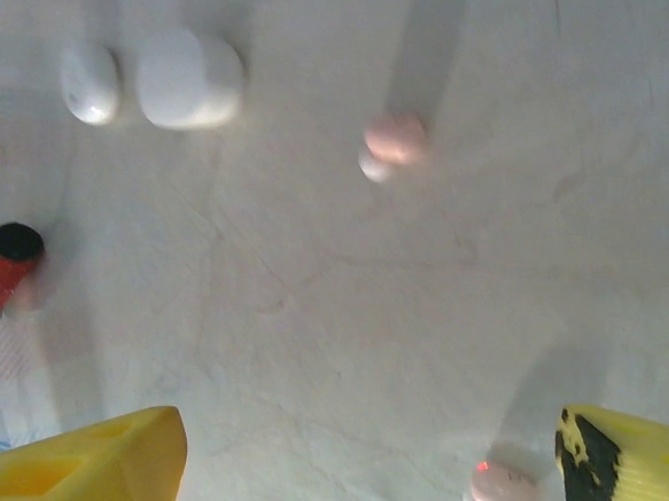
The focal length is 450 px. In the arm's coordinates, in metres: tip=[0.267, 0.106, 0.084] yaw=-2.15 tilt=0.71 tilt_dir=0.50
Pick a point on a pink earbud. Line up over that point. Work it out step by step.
Pink earbud: pixel (503, 491)
Going straight down, the gripper lands at: (502, 337)
Gap right in the picture ≈ 0.004 m
Gap up in the picture ≈ -0.052 m
Picture right, in the arm's axes = (cos(yaw), sin(yaw)) = (cos(-2.15), sin(-2.15)) = (-0.547, -0.837)
Picture up, in the arm's axes = (-sin(yaw), cos(yaw)) = (0.837, -0.547)
Move = gap right · picture right + gap up · picture up = 0.004 · (-0.547, -0.837) + (-0.052) · (0.837, -0.547) = (-0.046, 0.025) m
New position = tip + move = (0.267, 0.106) + (-0.046, 0.025) = (0.221, 0.131) m
Distance to move = √((-0.046)² + 0.025²) = 0.052 m
Lined up before the move (within 0.02 m)? 0.052 ≥ 0.02, so no
